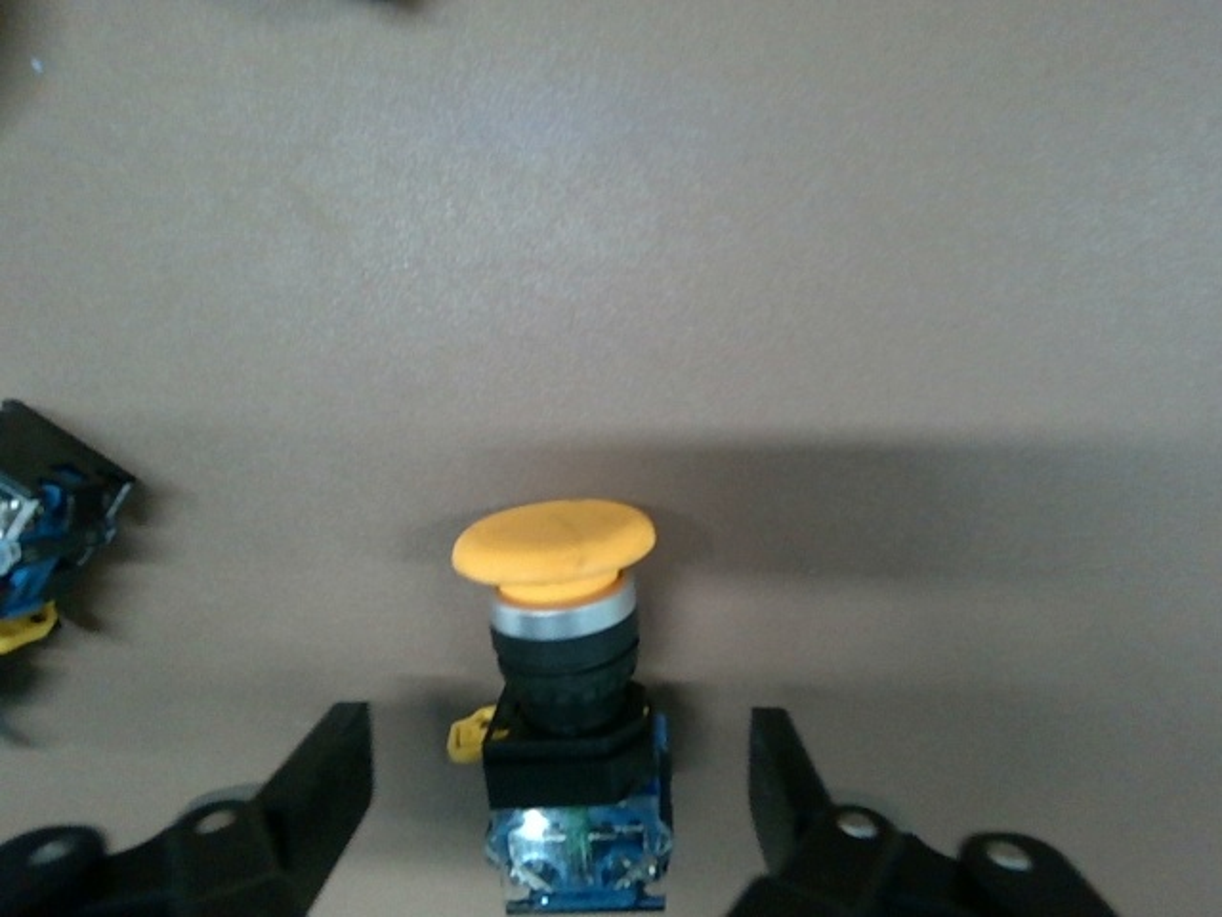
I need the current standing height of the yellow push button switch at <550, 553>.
3.0 cm
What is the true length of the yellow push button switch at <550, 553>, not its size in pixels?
3.7 cm
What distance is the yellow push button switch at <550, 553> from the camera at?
13.4 cm
